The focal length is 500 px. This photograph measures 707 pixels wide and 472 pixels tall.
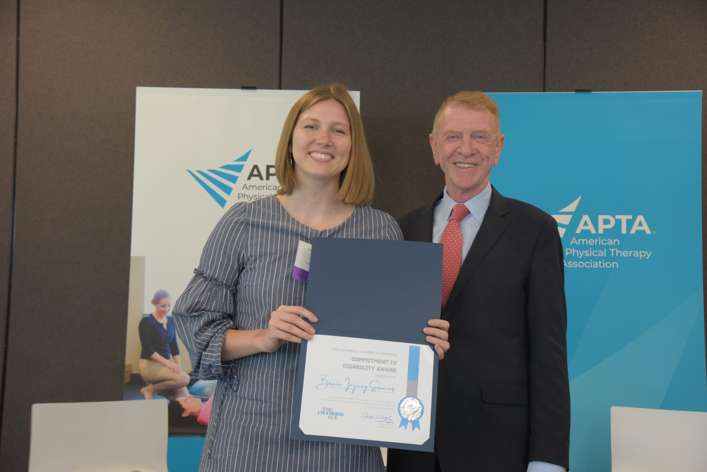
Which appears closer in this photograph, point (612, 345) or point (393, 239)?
point (393, 239)

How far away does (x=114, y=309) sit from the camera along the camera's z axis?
12.9ft

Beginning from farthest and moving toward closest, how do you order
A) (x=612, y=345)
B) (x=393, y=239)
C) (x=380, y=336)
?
(x=612, y=345), (x=393, y=239), (x=380, y=336)

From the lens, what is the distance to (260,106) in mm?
3707

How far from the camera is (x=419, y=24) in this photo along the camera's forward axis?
3943 millimetres

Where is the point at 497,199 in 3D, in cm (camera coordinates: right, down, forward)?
(57, -14, 198)

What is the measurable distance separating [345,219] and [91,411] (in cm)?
192

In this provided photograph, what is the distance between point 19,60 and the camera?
401 cm

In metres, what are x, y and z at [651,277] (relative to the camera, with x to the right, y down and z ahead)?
(2.04, 0.28, 3.44)

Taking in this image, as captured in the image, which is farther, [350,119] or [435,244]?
[350,119]

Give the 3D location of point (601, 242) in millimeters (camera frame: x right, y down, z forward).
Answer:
(1714, 48, 3488)

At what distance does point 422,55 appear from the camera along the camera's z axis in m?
3.94

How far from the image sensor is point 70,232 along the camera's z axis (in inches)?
156

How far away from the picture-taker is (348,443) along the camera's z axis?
139cm

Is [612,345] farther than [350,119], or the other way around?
[612,345]

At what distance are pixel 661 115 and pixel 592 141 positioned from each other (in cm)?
49

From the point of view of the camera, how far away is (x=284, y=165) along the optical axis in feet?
5.95

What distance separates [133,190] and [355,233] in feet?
8.43

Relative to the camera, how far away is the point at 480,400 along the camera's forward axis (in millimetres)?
1751

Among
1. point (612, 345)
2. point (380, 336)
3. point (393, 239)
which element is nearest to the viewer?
point (380, 336)

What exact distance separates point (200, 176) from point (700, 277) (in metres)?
3.56

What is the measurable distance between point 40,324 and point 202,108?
211 centimetres

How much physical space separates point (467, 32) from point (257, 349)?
331cm
